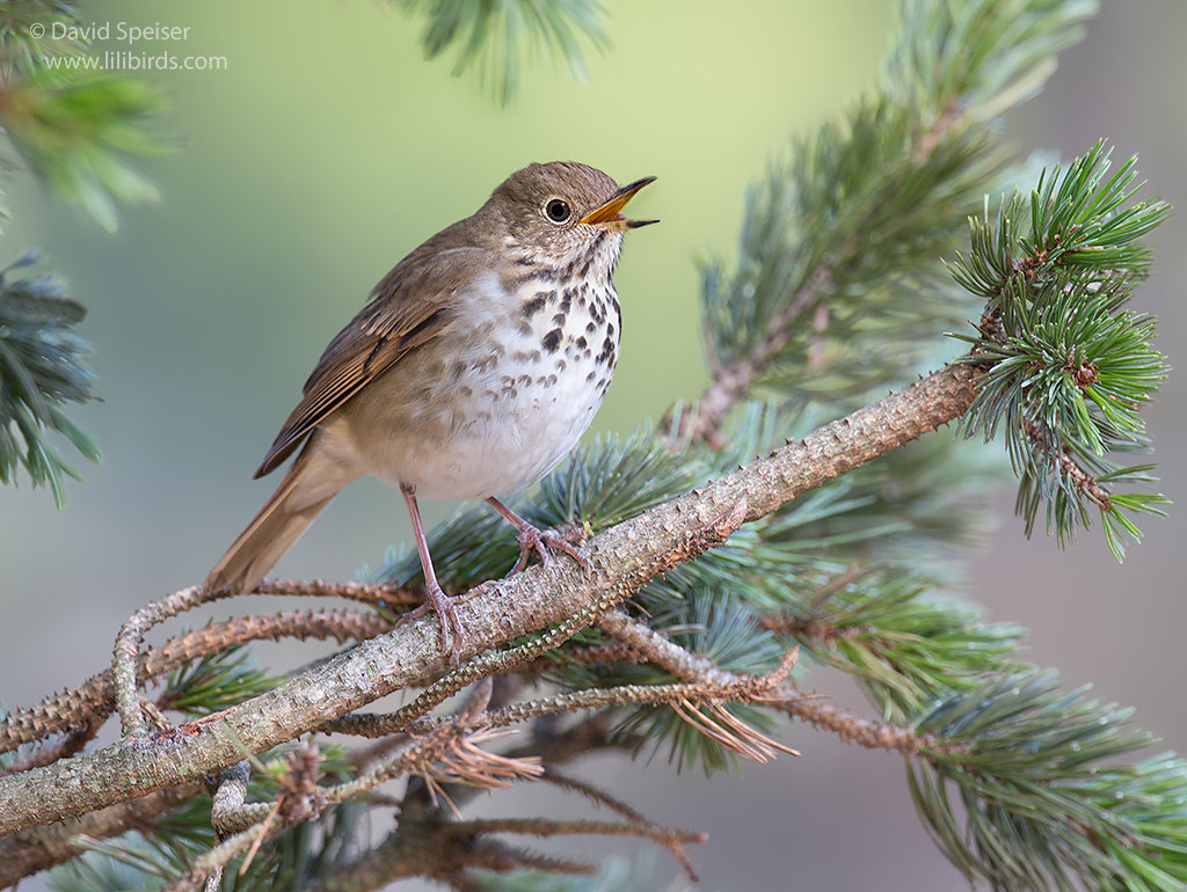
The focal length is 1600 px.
In this image, the depth of the hermit thrush at x=460, y=368 is roughly 413 mm.
The camera sees the spot at x=494, y=30 at a depth of 349 mm.
The depth of the spot at x=487, y=457 is 412 mm.
As for the spot at x=694, y=539 and the spot at x=817, y=356, the farther away is the spot at x=817, y=356.
